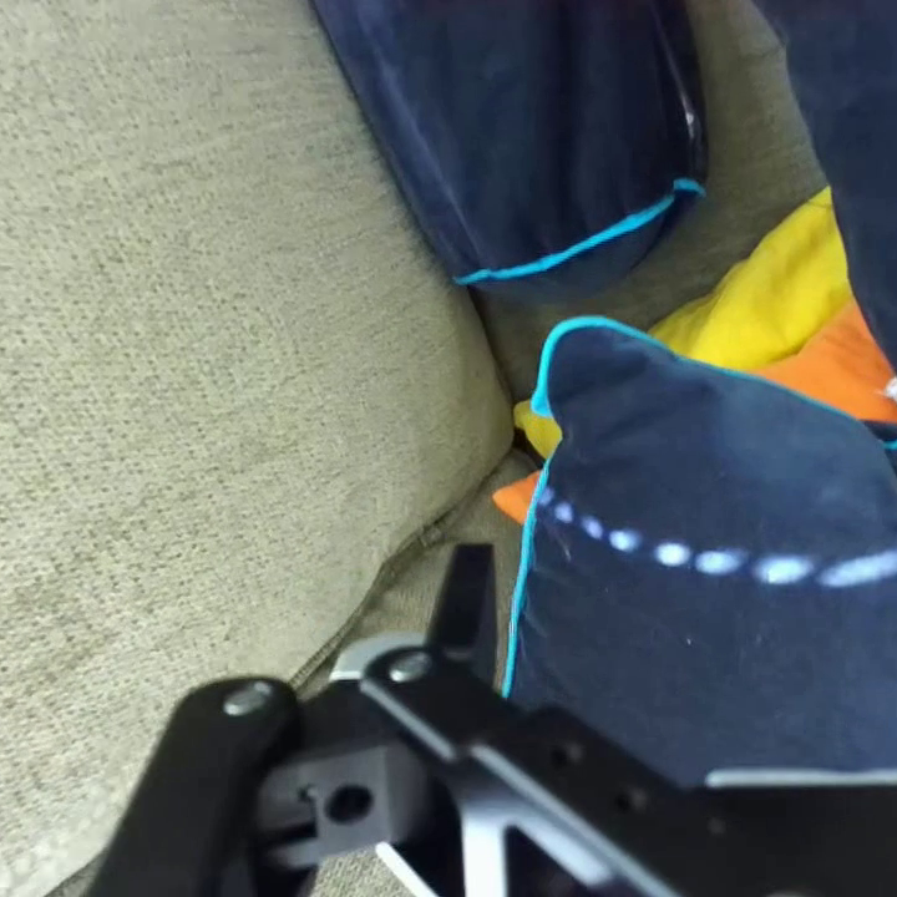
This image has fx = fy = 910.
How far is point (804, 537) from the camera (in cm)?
34.0
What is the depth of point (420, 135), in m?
0.447
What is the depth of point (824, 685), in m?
0.340
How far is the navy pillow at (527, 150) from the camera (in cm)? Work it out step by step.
Physical size: about 16.8 cm
Opposite edges: (381, 150), (705, 150)
Size in pixels = 705 - 381 = 324 px
Depth = focal length * physical size / size in pixels = 910 * 16.8 / 324 = 47.2 cm
